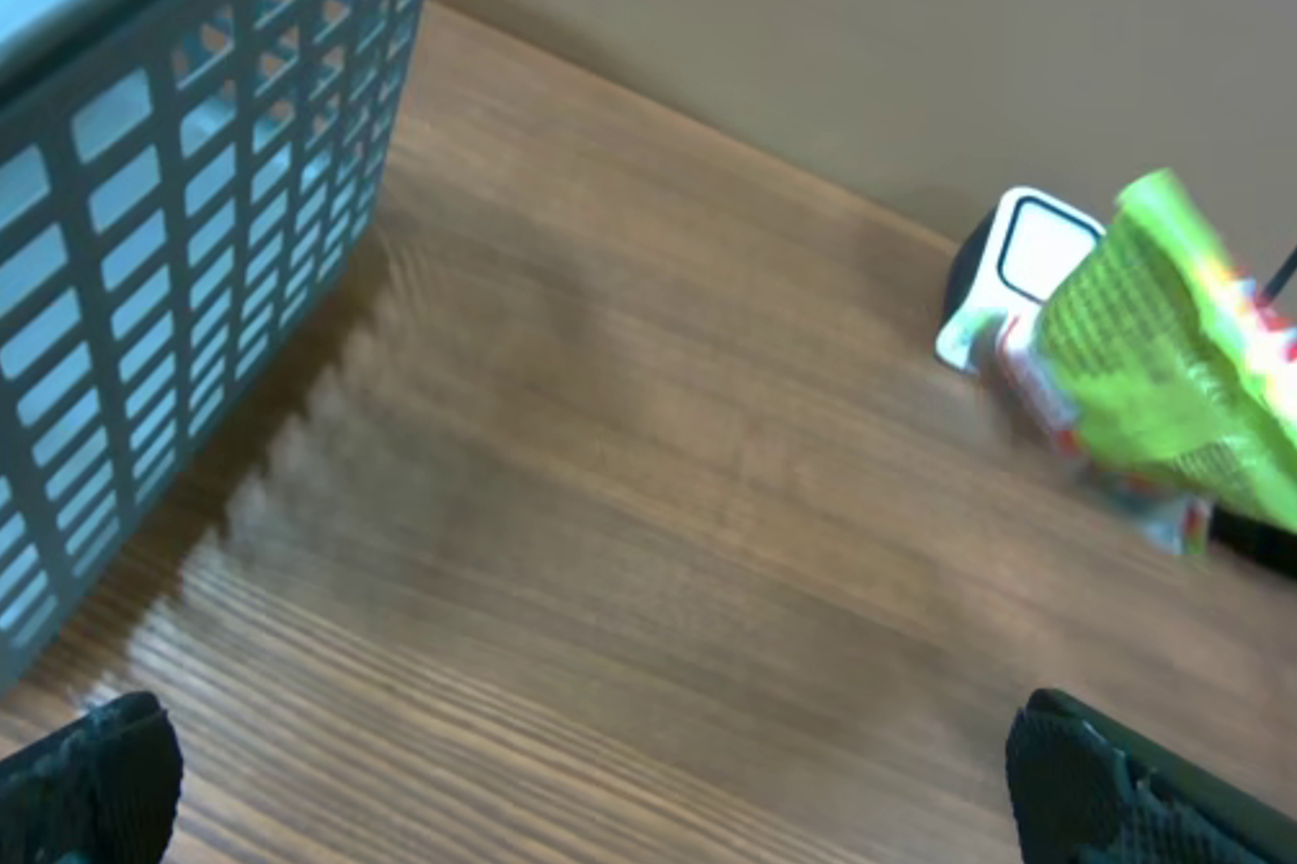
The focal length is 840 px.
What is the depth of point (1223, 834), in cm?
6.4
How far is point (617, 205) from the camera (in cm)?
60.2
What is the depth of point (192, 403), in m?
0.341
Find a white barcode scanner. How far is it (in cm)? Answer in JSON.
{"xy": [1022, 251], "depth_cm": 58.2}
